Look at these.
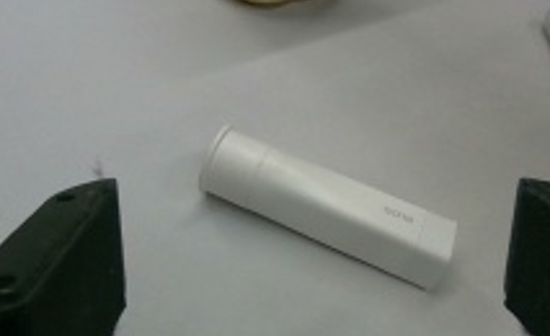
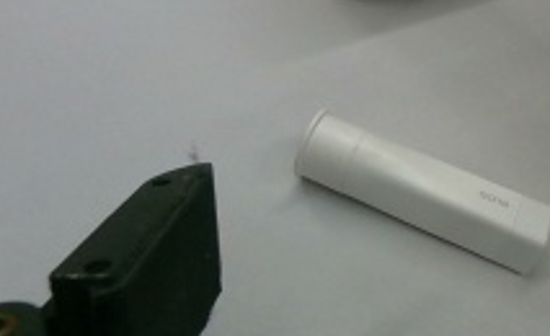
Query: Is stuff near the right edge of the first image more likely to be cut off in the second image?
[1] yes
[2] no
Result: 1
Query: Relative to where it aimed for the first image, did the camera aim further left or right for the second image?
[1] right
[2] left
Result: 2
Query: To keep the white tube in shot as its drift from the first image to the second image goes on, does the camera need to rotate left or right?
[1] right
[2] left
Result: 1
